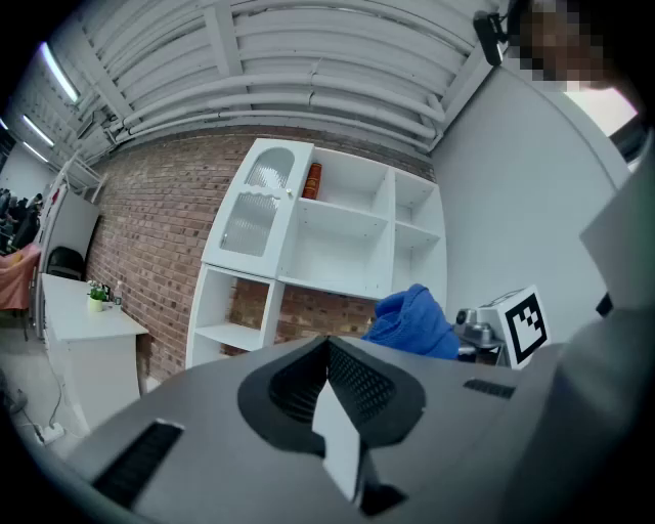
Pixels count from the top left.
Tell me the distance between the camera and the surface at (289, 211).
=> Around 561 mm.
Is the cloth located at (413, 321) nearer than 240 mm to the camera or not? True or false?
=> true
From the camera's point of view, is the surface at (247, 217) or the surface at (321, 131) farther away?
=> The surface at (321, 131) is more distant.
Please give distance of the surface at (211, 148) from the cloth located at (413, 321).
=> Around 1726 mm.
